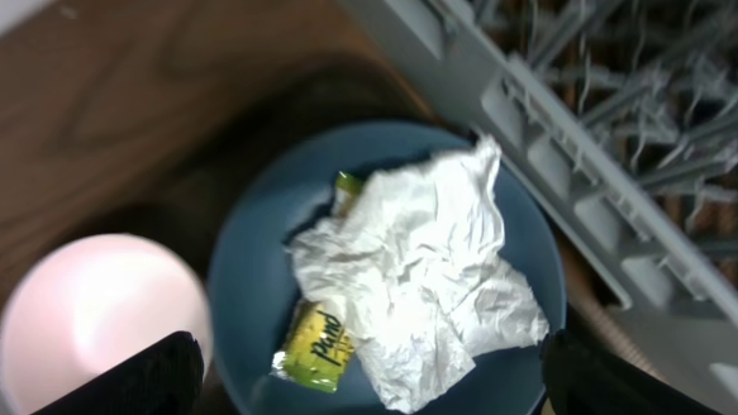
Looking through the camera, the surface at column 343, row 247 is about 0.251 metres away.
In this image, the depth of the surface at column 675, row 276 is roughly 0.211 metres.
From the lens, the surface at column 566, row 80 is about 0.292 metres away.
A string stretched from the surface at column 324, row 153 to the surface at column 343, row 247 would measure 0.059 metres.
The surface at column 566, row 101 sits 0.290 metres from the camera.
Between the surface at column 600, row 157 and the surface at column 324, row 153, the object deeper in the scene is the surface at column 324, row 153.
